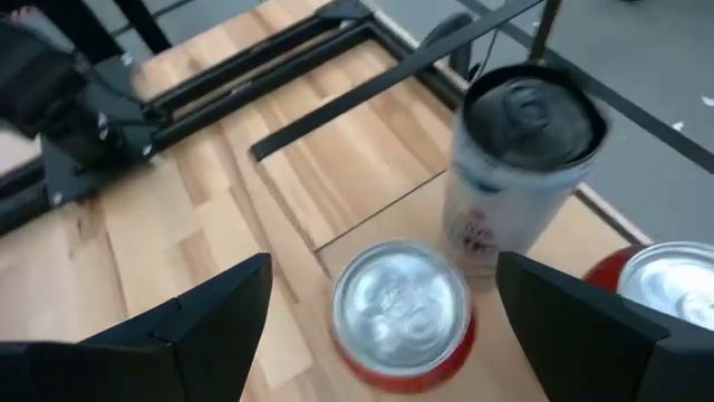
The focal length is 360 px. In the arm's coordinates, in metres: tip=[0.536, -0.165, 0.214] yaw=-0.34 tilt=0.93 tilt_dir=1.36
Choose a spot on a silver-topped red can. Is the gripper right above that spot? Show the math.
Silver-topped red can: pixel (404, 315)
Spot straight below the gripper: (399, 306)
Gap right in the image ≈ 0.002 m
Gap up in the image ≈ -0.003 m
Image right, in the arm's axes = (cos(yaw), sin(yaw)) = (cos(-0.34), sin(-0.34)) = (0.943, -0.333)
Image up, in the arm's axes = (-sin(yaw), cos(yaw)) = (0.333, 0.943)
Move = gap right · image right + gap up · image up = 0.002 · (0.943, -0.333) + (-0.003) · (0.333, 0.943) = (0.001, -0.003) m
Goal = tip + move = (0.536, -0.165) + (0.001, -0.003) = (0.537, -0.168) m
Length of the move = √(0.001² + (-0.003)²) = 0.003 m
Lined up (within 0.02 m)? 0.003 < 0.02, so yes
